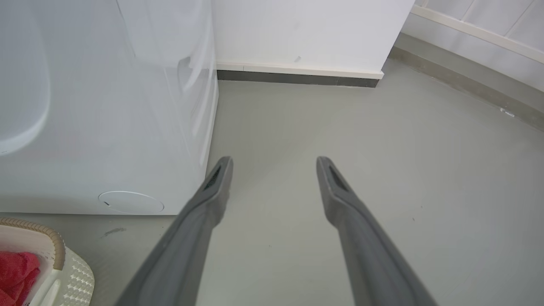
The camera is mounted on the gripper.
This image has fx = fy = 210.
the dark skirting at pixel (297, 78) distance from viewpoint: 87.1 centimetres
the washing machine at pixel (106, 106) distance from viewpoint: 22.7 centimetres
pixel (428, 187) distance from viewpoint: 59.7 centimetres
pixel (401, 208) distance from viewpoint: 54.4 centimetres
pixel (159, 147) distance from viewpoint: 28.4 centimetres
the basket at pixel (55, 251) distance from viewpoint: 28.0 centimetres
